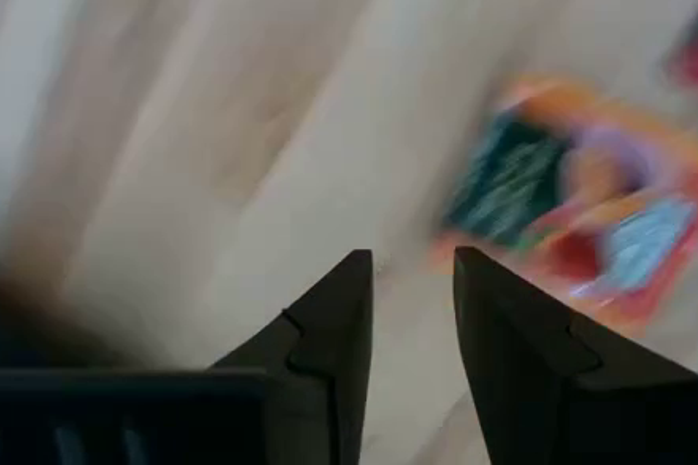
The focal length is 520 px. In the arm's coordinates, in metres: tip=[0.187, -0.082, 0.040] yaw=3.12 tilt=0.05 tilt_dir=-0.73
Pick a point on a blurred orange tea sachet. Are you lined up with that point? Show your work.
Blurred orange tea sachet: pixel (592, 203)
Where the gripper would land: (408, 188)
Error right in the image ≈ 0.057 m
Error up in the image ≈ -0.004 m
Image right, in the arm's axes = (cos(yaw), sin(yaw)) = (cos(3.12), sin(3.12)) = (-1.000, 0.022)
Image up, in the arm's axes = (-sin(yaw), cos(yaw)) = (-0.022, -1.000)
Move = error right × image right + error up × image up = 0.057 × (-1.000, 0.022) + (-0.004) × (-0.022, -1.000) = (-0.057, 0.005) m
New position = tip + move = (0.187, -0.082) + (-0.057, 0.005) = (0.130, -0.077) m
Length of the move = √((-0.057)² + 0.005²) = 0.057 m
Lined up (within 0.02 m)? 0.057 ≥ 0.02, so no
